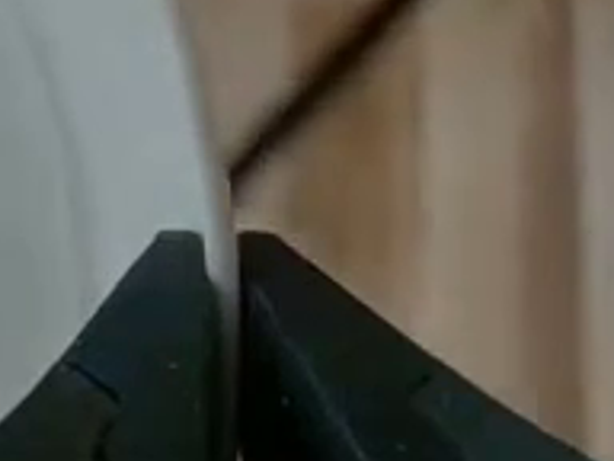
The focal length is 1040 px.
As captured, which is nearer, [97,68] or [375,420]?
[375,420]

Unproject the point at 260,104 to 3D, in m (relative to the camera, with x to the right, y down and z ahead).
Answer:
(-0.016, -0.042, 0.344)

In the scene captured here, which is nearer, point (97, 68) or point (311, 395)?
point (311, 395)

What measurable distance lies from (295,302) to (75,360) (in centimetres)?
2.1

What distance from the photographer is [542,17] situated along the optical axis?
32.1cm

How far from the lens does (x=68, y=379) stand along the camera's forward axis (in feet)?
0.235

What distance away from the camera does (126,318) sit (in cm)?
8.2

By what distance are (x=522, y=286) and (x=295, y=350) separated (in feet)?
0.776

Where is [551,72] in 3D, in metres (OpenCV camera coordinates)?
(0.071, -0.047, 0.317)

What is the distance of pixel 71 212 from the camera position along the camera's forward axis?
121 mm

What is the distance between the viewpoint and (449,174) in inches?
12.62

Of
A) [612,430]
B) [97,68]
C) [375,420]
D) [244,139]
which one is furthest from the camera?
[244,139]

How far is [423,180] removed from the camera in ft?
1.058

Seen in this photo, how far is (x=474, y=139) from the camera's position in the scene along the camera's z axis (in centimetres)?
32.0

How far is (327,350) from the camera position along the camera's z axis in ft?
0.261

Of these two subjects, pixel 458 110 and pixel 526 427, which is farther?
pixel 458 110

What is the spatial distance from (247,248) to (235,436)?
1.8cm

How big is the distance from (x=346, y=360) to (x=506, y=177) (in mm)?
245

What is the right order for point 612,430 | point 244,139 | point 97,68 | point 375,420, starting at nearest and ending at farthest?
point 375,420
point 97,68
point 612,430
point 244,139

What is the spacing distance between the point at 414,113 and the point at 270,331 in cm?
25.0

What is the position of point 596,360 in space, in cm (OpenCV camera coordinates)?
(7.6, 3.3, 29.9)

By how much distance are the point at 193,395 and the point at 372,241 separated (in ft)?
0.833

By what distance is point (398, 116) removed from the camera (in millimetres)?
329
